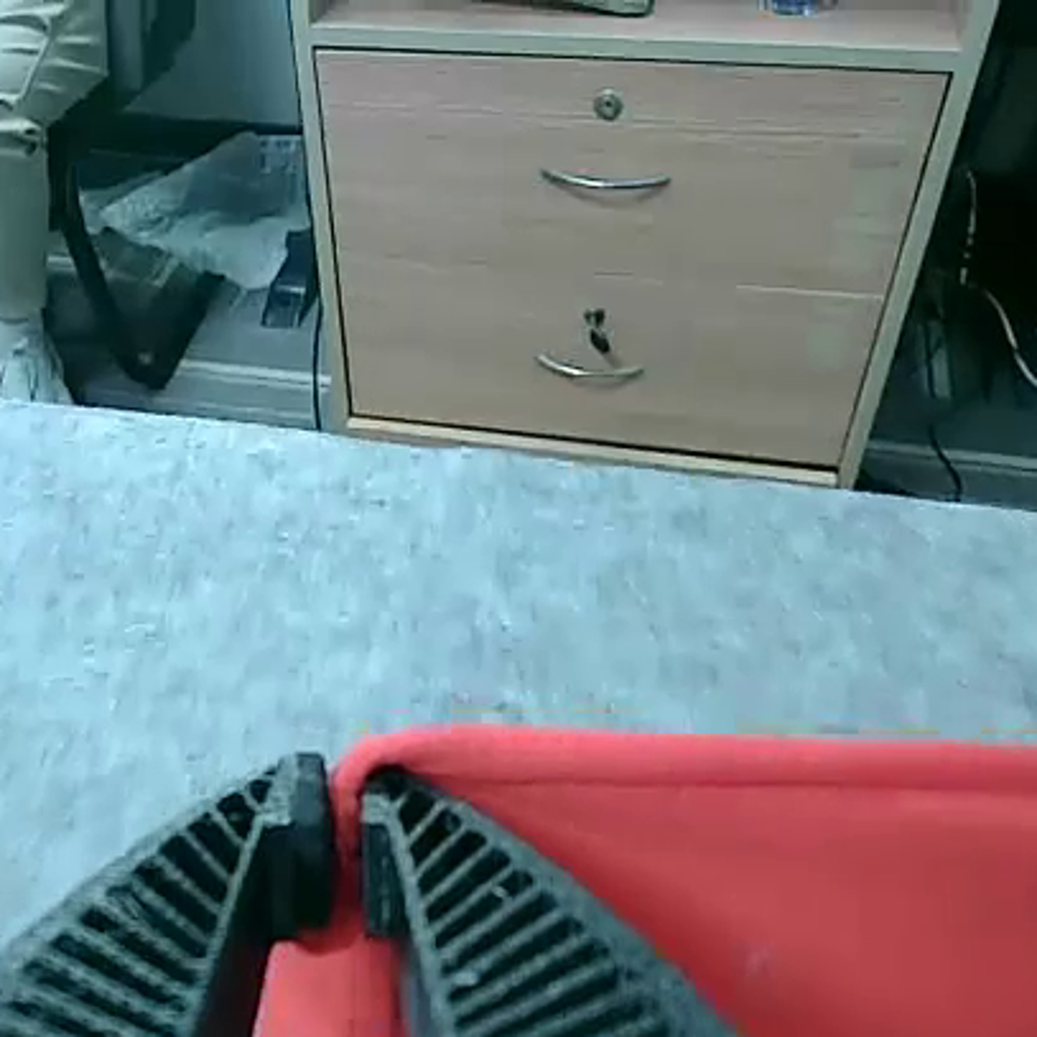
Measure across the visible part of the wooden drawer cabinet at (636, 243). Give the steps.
True size ≈ 50.0 cm
Edges: (317, 243), (923, 243)
Apparent size = 923 - 317 = 606 px
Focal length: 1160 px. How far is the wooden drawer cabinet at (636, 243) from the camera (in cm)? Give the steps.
Distance = focal length * true size / apparent size = 1160 * 50.0 / 606 = 95.7 cm
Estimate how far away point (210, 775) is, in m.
0.308
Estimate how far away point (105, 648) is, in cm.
34.6
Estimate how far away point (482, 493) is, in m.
0.363
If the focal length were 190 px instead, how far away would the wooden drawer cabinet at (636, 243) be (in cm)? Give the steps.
Distance = focal length * true size / apparent size = 190 * 50.0 / 606 = 15.7 cm
